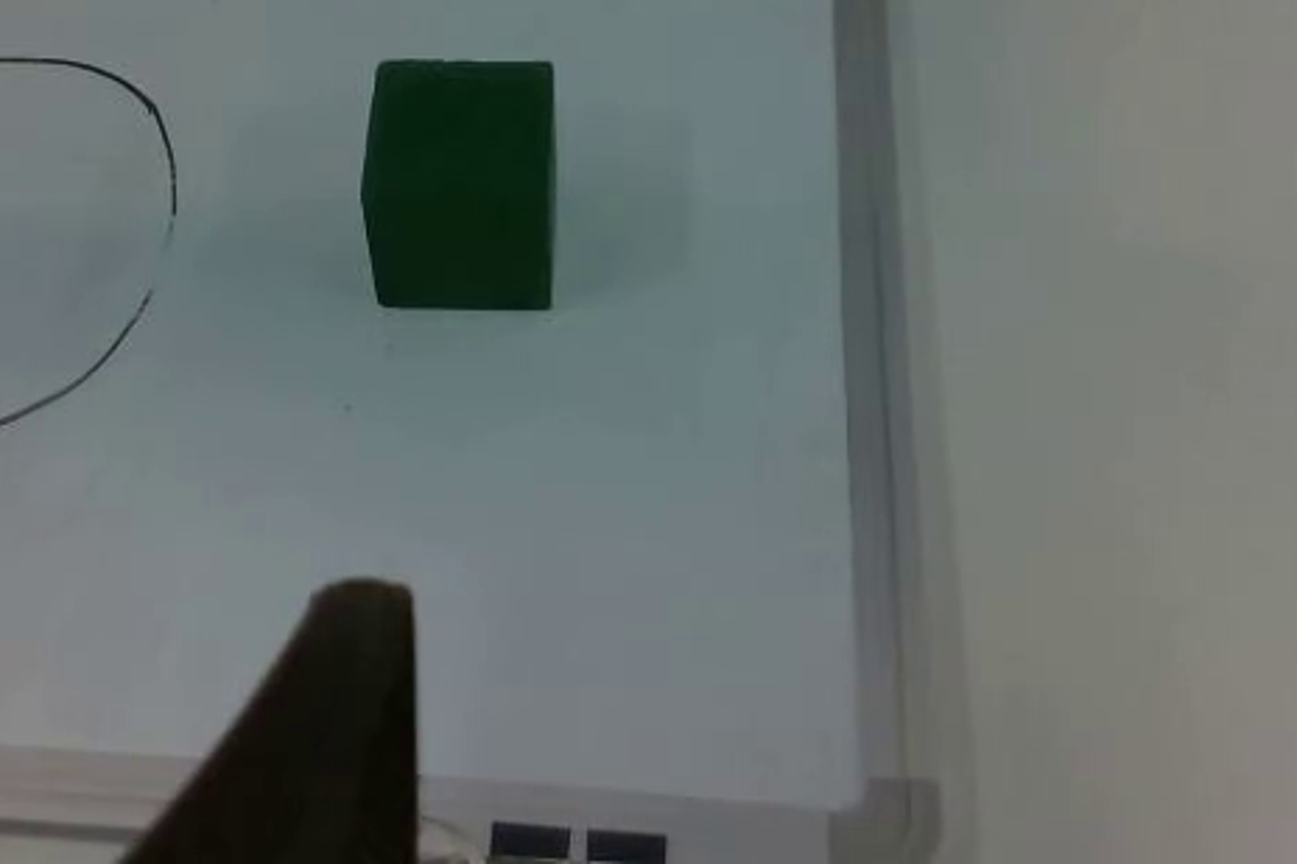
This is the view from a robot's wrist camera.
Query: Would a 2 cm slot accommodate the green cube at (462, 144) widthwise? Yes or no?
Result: no
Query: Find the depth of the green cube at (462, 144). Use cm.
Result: about 43.7 cm
